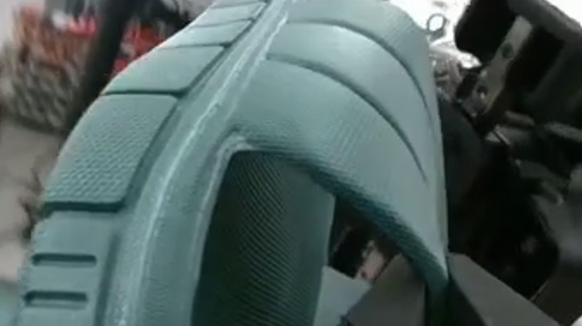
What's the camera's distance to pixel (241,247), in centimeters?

It's 13.4 cm away.

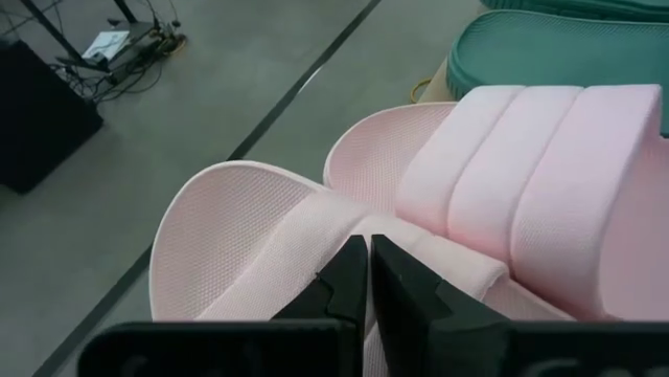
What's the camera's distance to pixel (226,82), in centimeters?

It's 205.5 cm away.

